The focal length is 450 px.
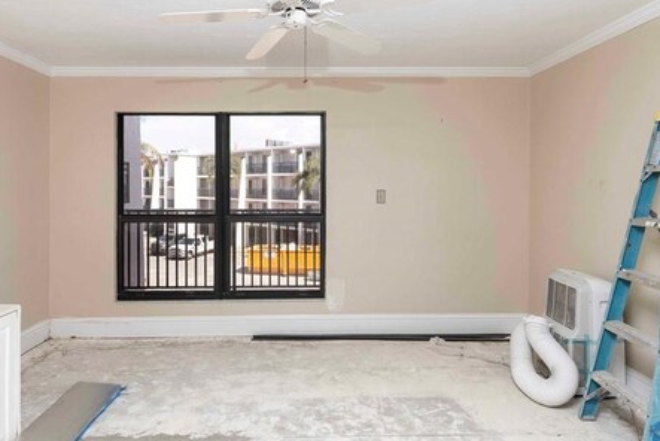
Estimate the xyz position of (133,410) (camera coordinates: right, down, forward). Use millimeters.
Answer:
(-1226, 1169, 2782)

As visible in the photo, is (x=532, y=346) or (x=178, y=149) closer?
(x=532, y=346)

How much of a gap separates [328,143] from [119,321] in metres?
2.52

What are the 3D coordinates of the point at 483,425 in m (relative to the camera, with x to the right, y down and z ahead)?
(0.88, 1.18, 2.79)

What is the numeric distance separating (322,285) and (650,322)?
240 centimetres

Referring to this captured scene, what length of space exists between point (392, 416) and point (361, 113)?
2.53m

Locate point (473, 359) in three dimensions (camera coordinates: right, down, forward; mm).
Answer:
(1119, 1092, 3773)

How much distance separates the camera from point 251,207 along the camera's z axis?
420cm

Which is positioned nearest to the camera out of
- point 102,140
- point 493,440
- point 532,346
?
point 493,440

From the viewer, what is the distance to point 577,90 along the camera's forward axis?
3.53 m

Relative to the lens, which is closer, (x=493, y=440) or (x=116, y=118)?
(x=493, y=440)

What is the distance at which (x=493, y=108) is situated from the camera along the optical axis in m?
4.25

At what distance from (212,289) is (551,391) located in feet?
9.11

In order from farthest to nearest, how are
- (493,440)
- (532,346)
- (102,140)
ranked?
(102,140), (532,346), (493,440)

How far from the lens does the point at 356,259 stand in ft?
14.0

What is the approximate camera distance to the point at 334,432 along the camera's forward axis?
2627 millimetres

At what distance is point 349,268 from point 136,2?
2.81 metres

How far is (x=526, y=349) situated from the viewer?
3334 mm

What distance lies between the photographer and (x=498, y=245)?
14.4 feet

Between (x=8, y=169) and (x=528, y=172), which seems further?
(x=528, y=172)

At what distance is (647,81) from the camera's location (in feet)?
9.38

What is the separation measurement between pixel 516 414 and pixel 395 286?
1576mm

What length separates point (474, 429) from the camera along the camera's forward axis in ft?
8.97
